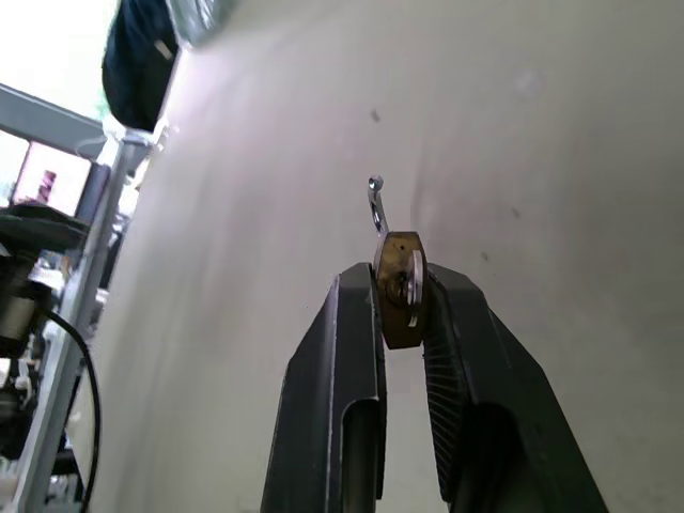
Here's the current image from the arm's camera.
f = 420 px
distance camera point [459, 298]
7.7 cm
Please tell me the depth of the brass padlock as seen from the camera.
9.1 cm
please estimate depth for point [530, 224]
11.9 cm
